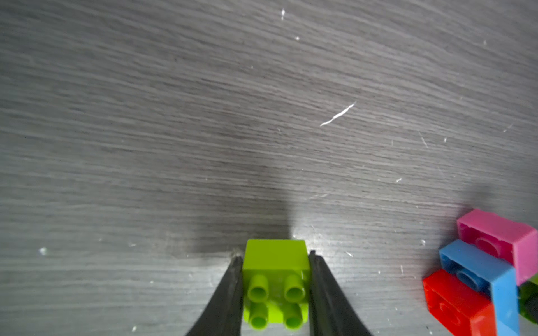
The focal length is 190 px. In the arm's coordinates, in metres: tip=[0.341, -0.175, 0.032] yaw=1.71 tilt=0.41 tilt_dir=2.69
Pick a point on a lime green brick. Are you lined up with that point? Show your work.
Lime green brick: at (275, 264)
Going straight down, the gripper lands at: (272, 269)
Gap right in the picture ≈ -0.001 m
Gap up in the picture ≈ 0.010 m
Picture right, in the arm's axes = (cos(yaw), sin(yaw)) = (cos(1.71), sin(1.71)) = (-0.139, 0.990)
Picture up, in the arm's axes = (-sin(yaw), cos(yaw)) = (-0.990, -0.139)
Move = gap right × picture right + gap up × picture up = -0.001 × (-0.139, 0.990) + 0.010 × (-0.990, -0.139) = (-0.010, -0.002) m
Target = tip + move = (0.341, -0.175) + (-0.010, -0.002) = (0.331, -0.177) m
Distance to move = √((-0.010)² + (-0.002)²) = 0.010 m
Lined up (within 0.02 m)? 0.010 < 0.02, so yes
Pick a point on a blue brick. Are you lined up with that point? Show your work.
Blue brick: at (486, 273)
Going straight down, the gripper lands at: (272, 269)
Gap right in the picture ≈ 0.130 m
Gap up in the picture ≈ -0.015 m
Picture right, in the arm's axes = (cos(yaw), sin(yaw)) = (cos(1.71), sin(1.71)) = (-0.139, 0.990)
Picture up, in the arm's axes = (-sin(yaw), cos(yaw)) = (-0.990, -0.139)
Move = gap right × picture right + gap up × picture up = 0.130 × (-0.139, 0.990) + (-0.015) × (-0.990, -0.139) = (-0.003, 0.131) m
Target = tip + move = (0.341, -0.175) + (-0.003, 0.131) = (0.338, -0.044) m
Distance to move = √((-0.003)² + 0.131²) = 0.131 m
Lined up (within 0.02 m)? 0.131 ≥ 0.02, so no
